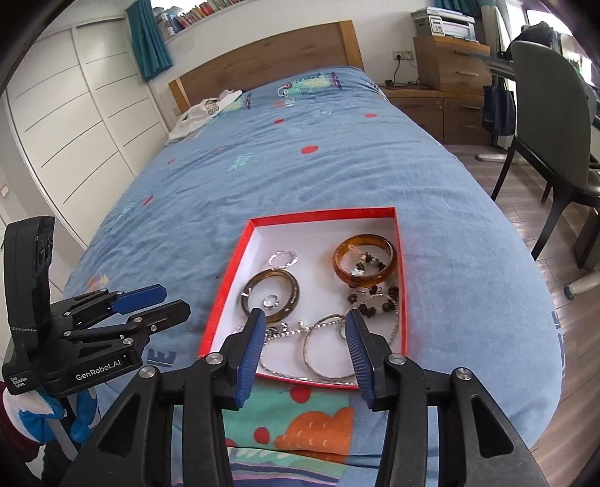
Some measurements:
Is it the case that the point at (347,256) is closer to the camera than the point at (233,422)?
nope

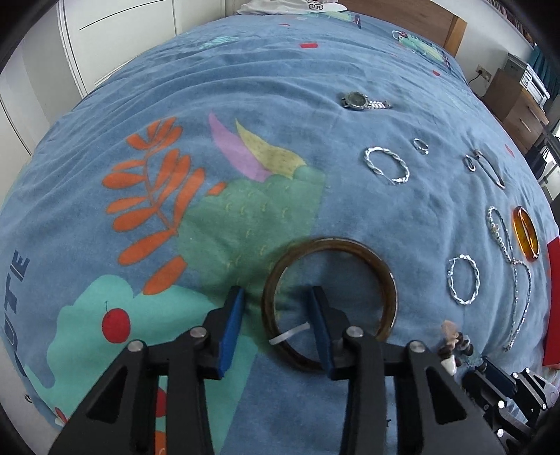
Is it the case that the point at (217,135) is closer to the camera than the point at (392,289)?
nope

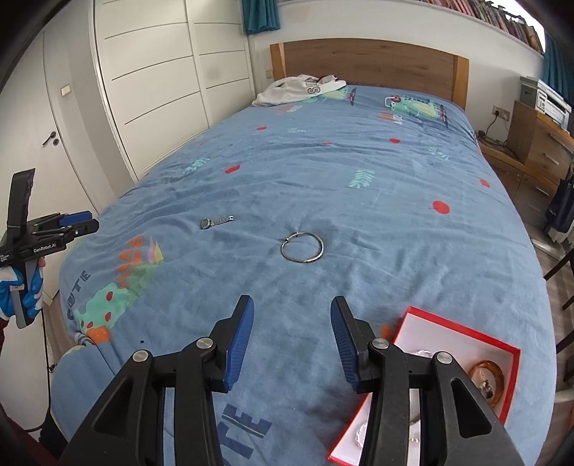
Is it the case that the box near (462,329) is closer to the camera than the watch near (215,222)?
yep

